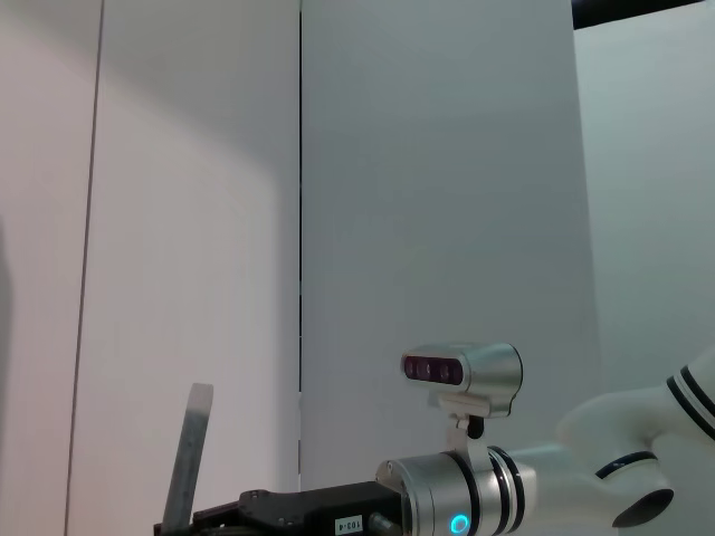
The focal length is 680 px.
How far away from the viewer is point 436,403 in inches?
34.47

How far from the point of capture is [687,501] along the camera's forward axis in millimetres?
1672

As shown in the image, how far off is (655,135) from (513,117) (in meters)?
1.612

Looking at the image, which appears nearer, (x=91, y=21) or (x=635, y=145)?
(x=91, y=21)

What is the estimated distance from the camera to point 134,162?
2.256 ft

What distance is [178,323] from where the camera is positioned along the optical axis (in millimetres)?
723

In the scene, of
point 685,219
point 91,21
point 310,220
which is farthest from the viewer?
point 685,219

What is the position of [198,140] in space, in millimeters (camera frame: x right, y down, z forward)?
(-175, -151, 791)

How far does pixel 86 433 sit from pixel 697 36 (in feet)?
7.810

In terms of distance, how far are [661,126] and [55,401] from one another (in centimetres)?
222.8

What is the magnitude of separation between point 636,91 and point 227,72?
1.888m

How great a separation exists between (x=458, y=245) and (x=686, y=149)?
1.699 metres

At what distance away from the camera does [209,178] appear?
0.804 metres

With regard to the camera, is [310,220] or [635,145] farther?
[635,145]

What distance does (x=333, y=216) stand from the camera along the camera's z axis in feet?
3.242

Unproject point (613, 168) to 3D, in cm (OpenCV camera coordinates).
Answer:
(88.3, -34.4, 229.6)

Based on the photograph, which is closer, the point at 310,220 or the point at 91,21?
the point at 91,21

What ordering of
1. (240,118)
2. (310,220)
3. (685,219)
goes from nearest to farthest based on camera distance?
(240,118), (310,220), (685,219)

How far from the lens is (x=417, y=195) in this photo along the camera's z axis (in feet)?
3.099

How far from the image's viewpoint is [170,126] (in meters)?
0.747

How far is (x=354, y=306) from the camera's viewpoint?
94.8 cm

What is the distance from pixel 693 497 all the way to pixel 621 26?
1.580 meters

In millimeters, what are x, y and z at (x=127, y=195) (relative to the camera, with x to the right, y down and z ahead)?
(-219, -74, 674)
